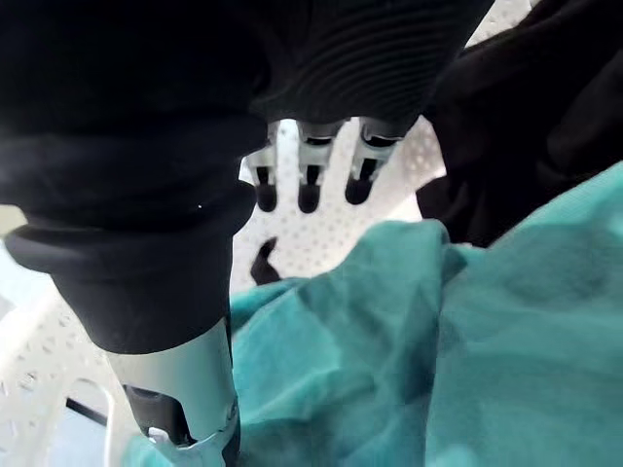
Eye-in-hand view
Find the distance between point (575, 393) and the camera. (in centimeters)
9.2 centimeters.
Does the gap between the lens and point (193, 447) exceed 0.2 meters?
No.
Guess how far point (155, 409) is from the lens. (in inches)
2.7 inches.
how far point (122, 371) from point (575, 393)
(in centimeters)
13.1 centimeters.
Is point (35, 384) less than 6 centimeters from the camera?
No.
